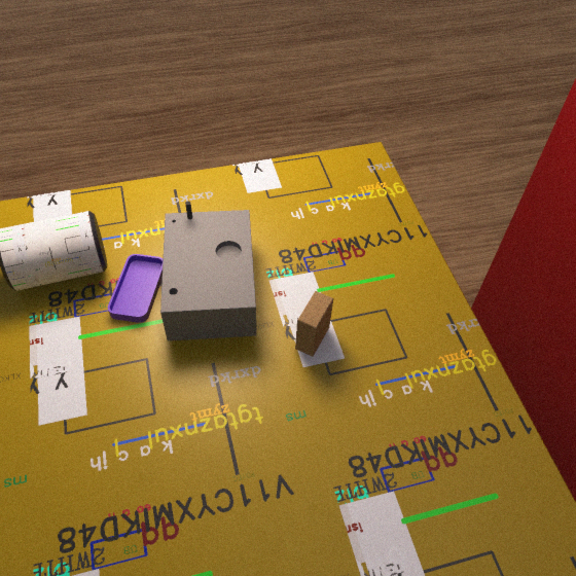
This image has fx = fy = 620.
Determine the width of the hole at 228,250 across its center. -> roughly 0.030 m
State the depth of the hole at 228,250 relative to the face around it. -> roughly 0.008 m
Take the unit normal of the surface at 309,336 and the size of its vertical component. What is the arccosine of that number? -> roughly 90 degrees
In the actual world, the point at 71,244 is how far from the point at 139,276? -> roughly 0.091 m
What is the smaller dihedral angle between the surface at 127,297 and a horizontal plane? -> roughly 0 degrees
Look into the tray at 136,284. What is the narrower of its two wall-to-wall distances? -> roughly 0.042 m
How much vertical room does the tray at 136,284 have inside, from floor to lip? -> roughly 0.010 m
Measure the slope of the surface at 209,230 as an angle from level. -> roughly 0 degrees
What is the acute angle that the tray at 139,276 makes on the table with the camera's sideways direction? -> roughly 81 degrees
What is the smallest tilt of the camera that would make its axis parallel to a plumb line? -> roughly 37 degrees
